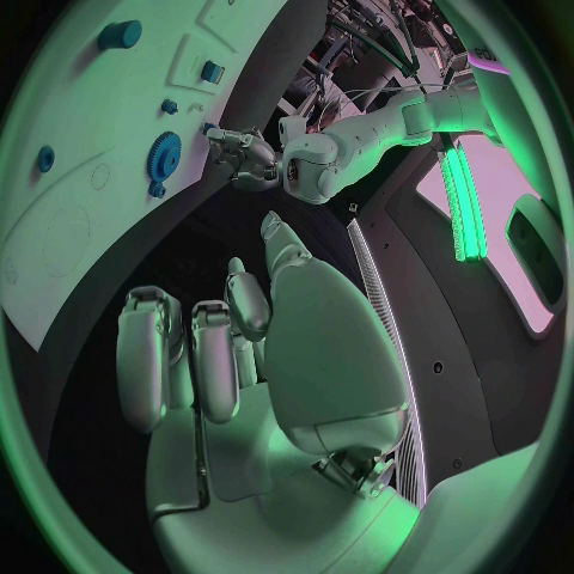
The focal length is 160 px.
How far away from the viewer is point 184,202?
1.057 feet

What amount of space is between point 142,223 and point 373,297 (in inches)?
78.28

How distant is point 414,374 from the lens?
1001 mm

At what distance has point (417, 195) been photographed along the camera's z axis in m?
1.575

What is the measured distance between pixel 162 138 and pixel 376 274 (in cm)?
213.5

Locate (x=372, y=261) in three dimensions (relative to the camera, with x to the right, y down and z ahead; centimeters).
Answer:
(120.7, -27.5, 195.4)

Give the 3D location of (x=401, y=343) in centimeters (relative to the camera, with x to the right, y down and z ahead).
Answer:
(109.1, 41.9, 121.1)

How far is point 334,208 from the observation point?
2.606 metres

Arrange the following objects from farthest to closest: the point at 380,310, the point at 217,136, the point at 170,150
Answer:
the point at 380,310, the point at 217,136, the point at 170,150

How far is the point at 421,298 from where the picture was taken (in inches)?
47.13

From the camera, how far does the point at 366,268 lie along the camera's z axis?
1.992m

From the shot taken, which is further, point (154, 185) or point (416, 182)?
point (416, 182)

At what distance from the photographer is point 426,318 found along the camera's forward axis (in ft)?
3.585

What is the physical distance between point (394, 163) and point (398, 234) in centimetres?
132.7

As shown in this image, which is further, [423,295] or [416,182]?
[416,182]

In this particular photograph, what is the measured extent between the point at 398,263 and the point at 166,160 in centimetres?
206.0

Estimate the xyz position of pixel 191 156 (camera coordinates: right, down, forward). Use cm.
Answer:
(-16.7, -19.5, 23.4)

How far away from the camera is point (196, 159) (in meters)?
0.258

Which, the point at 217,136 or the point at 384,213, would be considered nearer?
the point at 217,136

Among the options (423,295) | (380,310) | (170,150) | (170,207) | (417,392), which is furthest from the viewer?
(380,310)

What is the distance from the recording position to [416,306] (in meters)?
1.214

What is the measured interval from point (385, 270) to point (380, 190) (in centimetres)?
139.2

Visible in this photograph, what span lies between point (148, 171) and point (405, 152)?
3405 mm
